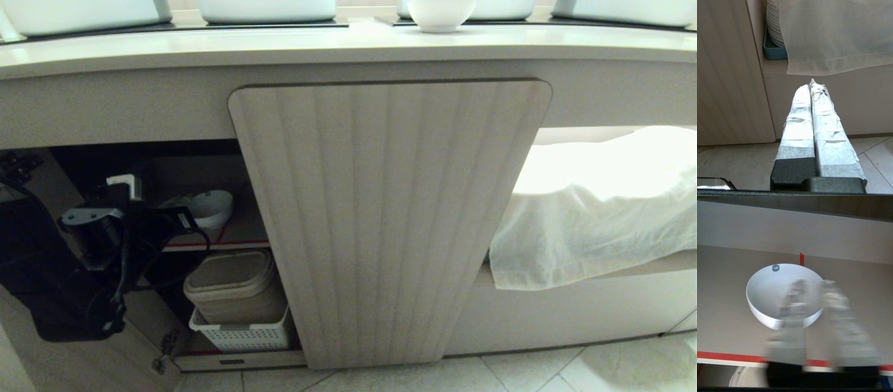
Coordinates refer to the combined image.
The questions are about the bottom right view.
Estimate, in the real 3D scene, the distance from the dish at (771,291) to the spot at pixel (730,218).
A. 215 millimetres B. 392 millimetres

A. 215 millimetres

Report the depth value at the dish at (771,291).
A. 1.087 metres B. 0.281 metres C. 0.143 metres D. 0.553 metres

B. 0.281 metres

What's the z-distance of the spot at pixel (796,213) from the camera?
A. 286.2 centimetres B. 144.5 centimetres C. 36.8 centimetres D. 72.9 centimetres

C. 36.8 centimetres

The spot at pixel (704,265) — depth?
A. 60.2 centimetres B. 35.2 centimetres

B. 35.2 centimetres

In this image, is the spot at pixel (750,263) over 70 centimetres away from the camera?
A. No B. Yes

A. No

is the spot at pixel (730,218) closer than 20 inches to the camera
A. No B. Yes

B. Yes

